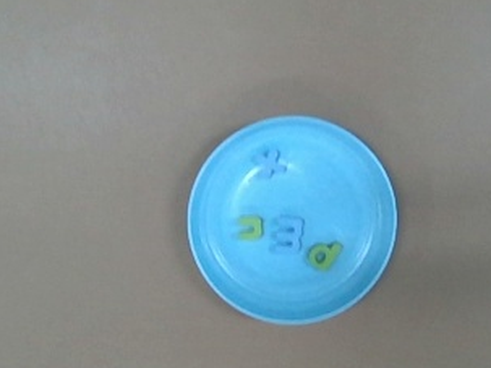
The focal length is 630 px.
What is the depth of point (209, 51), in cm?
60.8
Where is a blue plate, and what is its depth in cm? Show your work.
Position in the image: (294, 205)
Edge pixels: (188, 220), (396, 220)
Size in pixels = 396 - 188 = 208 px
Actual size ~ 19.9 cm
Distance = focal length * actual size / size in pixels = 630 * 19.9 / 208 = 60.3 cm
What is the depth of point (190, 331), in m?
0.633
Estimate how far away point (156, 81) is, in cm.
61.0
